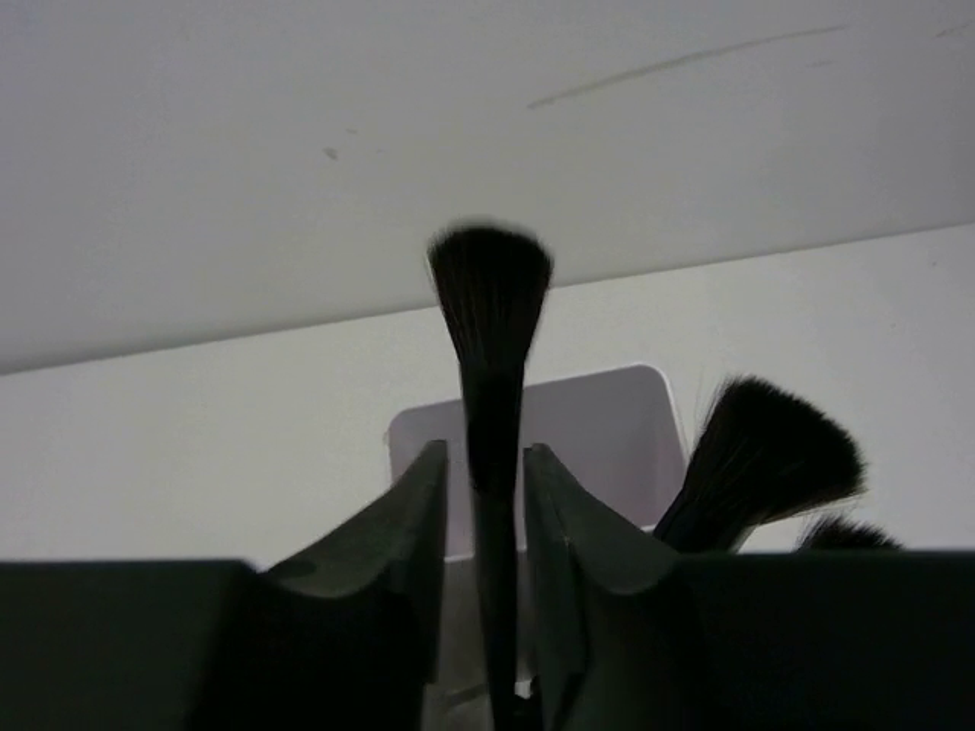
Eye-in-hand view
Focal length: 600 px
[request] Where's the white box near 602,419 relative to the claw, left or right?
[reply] Right
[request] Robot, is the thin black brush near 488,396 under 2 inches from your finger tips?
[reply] Yes
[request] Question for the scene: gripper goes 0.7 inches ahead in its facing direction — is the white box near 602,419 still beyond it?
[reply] Yes
